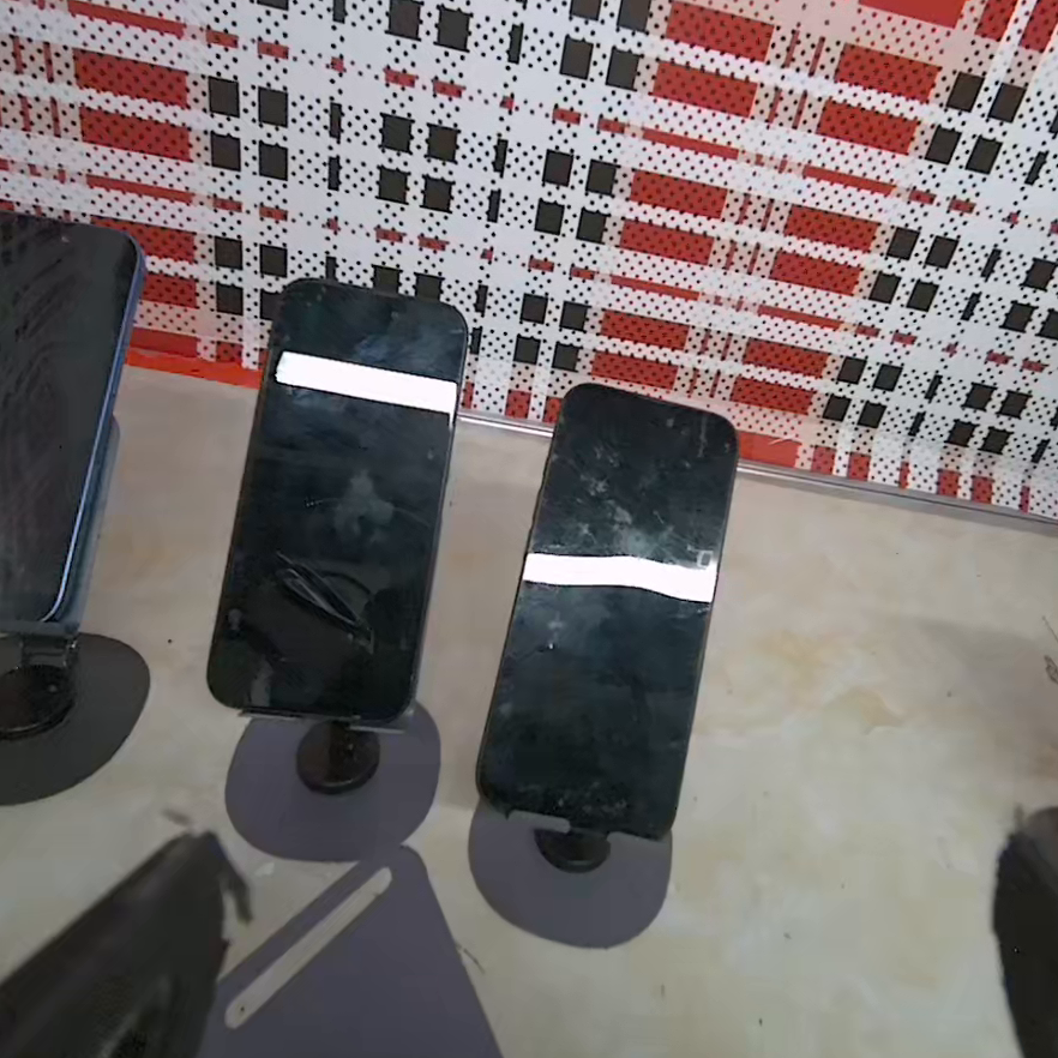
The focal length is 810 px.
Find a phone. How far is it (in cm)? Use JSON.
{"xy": [317, 645], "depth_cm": 28.9}
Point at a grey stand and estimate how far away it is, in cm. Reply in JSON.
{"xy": [28, 710], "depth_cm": 32.3}
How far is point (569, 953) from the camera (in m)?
0.297
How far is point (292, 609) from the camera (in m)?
0.289
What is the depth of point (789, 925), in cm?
32.4
